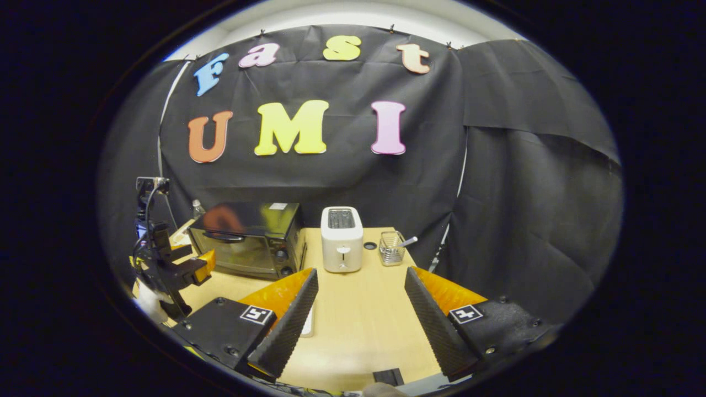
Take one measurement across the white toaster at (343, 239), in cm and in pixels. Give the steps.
Physical size ≈ 12.0 cm
Edge pixels: (322, 239), (362, 239)
Size in pixels = 362 − 322 = 40 px
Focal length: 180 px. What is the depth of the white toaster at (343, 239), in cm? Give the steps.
Depth = focal length × physical size / size in pixels = 180 × 12.0 / 40 = 54.0 cm
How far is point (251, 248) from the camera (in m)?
0.42
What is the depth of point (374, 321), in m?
0.36
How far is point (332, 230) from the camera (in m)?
0.53
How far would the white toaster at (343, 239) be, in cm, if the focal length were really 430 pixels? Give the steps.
Depth = focal length × physical size / size in pixels = 430 × 12.0 / 40 = 129.0 cm
